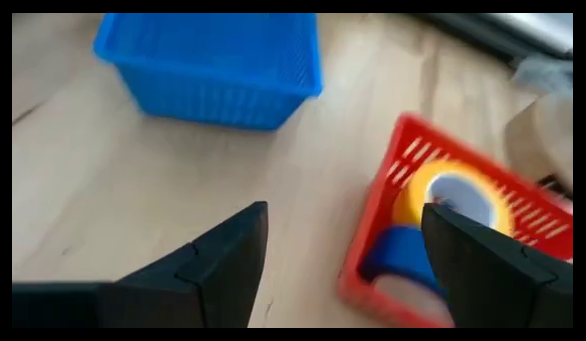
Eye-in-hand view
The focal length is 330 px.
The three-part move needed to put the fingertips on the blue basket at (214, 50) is 3 inches left, 2 inches up and 6 inches forward.
